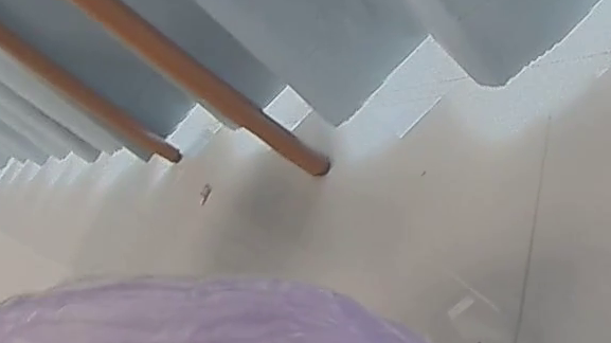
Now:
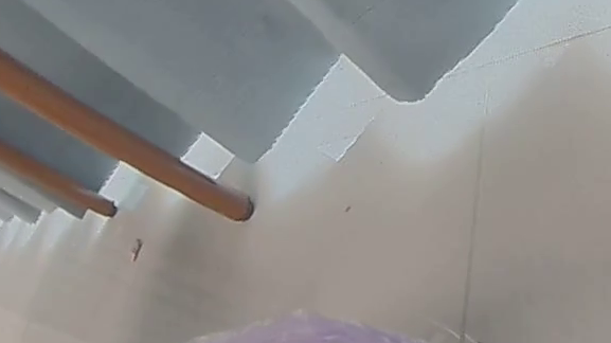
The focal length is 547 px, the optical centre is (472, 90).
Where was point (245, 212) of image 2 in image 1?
[322, 168]
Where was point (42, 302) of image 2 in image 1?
[95, 237]
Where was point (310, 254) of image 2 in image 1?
[384, 210]
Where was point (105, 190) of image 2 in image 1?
[173, 136]
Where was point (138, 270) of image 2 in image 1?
[205, 216]
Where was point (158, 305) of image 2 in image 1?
[226, 246]
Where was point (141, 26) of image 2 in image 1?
out of view
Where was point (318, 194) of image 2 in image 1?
[392, 158]
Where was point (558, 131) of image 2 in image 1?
out of view
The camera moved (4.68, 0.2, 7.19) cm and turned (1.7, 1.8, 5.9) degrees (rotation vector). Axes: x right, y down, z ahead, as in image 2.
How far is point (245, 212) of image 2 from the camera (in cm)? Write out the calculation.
Same point in image 1: (322, 168)
Lens distortion: too large to triangulate
Estimated depth ≈ 50.2 cm
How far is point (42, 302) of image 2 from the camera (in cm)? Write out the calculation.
Same point in image 1: (95, 237)
Lens distortion: too large to triangulate
Estimated depth ≈ 67.4 cm
